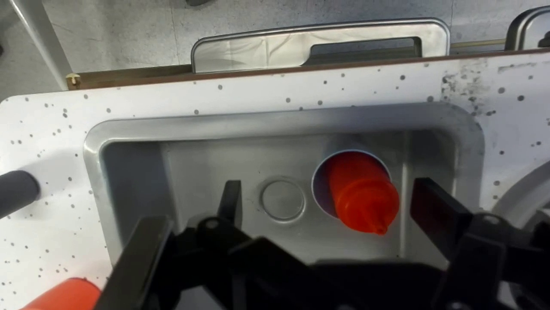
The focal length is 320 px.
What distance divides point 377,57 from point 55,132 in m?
0.258

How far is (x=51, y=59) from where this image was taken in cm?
67.1

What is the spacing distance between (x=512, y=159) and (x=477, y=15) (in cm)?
60.0

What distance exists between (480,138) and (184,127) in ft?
0.552

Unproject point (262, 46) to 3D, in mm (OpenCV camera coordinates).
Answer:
(-12, -105, 305)

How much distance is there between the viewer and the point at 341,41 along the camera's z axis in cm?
29.0

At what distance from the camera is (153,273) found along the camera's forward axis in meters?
0.088

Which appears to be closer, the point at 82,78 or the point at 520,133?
the point at 520,133

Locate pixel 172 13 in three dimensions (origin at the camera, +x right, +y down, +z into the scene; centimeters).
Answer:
(-23.7, -32.8, 73.4)

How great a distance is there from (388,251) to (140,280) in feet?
0.773

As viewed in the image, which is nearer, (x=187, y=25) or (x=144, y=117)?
(x=144, y=117)

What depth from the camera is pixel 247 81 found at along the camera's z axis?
18.7 centimetres

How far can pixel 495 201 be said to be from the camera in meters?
0.174

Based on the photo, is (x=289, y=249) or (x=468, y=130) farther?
(x=289, y=249)

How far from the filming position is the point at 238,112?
0.194 metres

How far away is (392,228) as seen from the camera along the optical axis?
0.267 m

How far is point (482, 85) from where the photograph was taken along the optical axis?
0.533 feet
